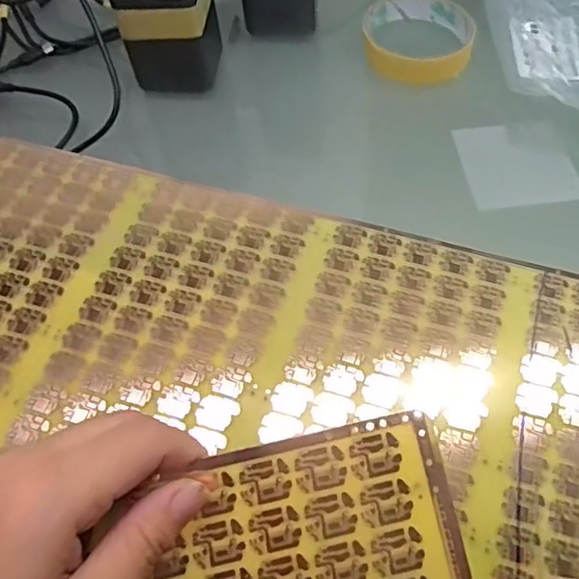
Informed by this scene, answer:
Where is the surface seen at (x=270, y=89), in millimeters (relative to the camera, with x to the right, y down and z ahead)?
(-15, -174, 519)

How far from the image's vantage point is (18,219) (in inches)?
14.27

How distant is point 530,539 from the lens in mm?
257

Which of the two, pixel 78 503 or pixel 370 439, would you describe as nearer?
pixel 78 503

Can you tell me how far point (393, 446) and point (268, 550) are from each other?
0.192 ft

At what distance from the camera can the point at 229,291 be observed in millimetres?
331

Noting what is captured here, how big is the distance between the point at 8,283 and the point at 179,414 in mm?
125

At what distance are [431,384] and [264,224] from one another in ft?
0.439

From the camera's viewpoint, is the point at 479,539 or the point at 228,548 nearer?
the point at 228,548

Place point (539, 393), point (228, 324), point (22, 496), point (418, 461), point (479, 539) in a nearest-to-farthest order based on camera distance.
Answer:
point (22, 496), point (418, 461), point (479, 539), point (539, 393), point (228, 324)

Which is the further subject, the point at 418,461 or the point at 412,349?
the point at 412,349

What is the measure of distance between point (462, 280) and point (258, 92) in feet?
0.905

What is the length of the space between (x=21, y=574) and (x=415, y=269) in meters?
0.227

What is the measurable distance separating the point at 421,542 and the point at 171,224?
22.3 centimetres

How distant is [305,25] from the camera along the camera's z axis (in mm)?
447

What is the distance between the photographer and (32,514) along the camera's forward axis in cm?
19.0

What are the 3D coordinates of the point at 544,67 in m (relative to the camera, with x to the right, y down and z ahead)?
(0.170, -0.148, 0.380)

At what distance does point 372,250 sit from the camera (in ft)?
1.108

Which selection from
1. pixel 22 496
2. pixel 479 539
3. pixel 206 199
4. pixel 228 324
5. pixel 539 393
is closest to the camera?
pixel 22 496

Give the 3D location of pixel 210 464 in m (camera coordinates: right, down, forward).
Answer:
(-0.029, 0.065, 0.229)

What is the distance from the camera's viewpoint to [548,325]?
307 mm

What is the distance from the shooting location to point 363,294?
0.324 metres

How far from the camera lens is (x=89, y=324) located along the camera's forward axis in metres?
0.325
